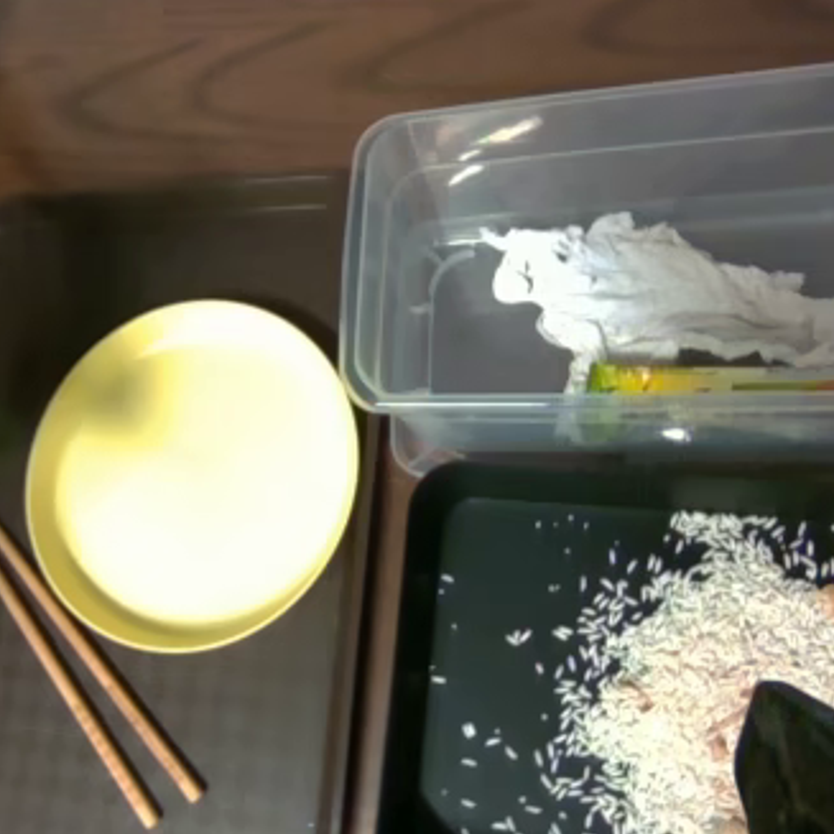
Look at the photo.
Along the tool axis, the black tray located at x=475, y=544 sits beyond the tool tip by twenty-seven centimetres.
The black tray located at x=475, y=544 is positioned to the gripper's right.
